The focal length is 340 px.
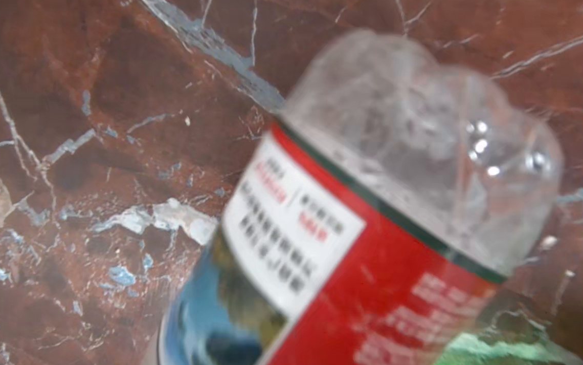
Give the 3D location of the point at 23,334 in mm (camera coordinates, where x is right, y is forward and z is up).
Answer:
(-119, 139, -63)

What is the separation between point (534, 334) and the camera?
0.130 meters

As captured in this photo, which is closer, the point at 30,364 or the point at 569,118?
the point at 569,118

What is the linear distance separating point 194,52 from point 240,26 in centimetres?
1.8

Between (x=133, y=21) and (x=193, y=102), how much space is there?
0.033m

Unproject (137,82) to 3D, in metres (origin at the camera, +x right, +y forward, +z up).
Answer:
(-0.057, 0.123, 0.034)

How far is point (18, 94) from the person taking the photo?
125mm

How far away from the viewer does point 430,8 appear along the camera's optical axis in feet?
0.385

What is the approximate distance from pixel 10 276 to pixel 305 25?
0.500ft

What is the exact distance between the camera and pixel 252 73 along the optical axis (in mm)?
121

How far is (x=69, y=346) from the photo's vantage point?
0.139 m

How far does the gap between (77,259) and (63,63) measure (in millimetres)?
72

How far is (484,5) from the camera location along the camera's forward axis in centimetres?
11.7

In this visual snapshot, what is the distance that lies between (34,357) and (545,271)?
20.8 cm

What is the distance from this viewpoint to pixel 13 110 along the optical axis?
126 mm

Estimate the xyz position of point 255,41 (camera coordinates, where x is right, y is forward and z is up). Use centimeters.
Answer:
(-1.3, 12.0, 4.5)

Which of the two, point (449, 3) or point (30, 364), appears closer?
point (449, 3)

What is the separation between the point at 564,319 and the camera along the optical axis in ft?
0.424

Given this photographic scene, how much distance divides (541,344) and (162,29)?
17.2 centimetres

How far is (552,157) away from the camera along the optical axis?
4.80 inches
